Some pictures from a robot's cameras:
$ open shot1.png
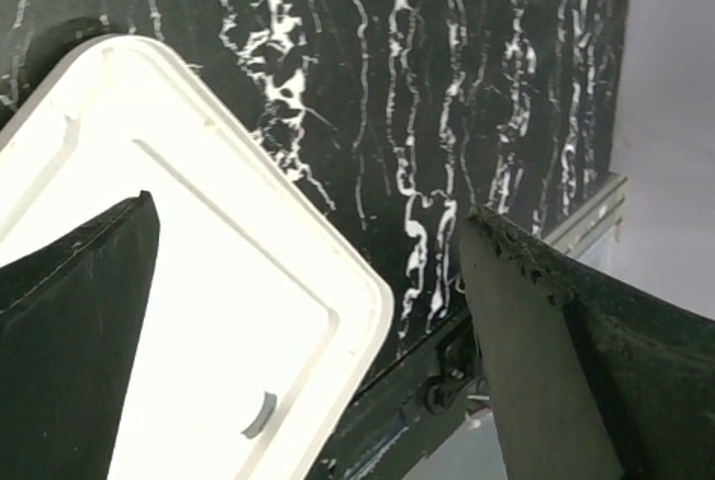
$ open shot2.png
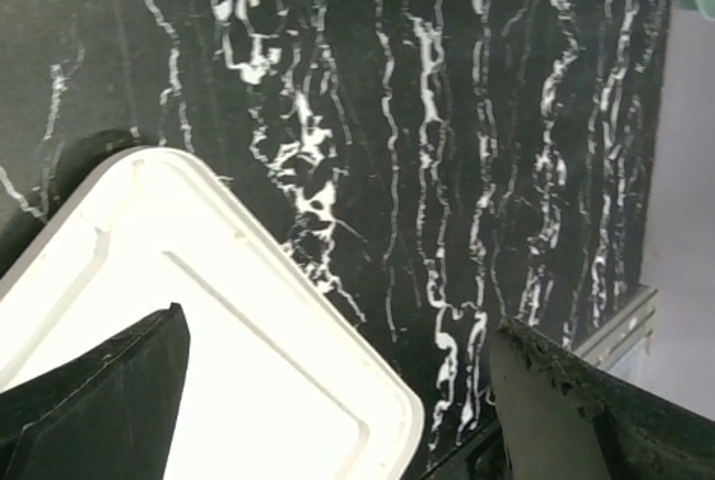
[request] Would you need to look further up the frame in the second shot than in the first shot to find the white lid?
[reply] no
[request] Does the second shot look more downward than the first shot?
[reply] no
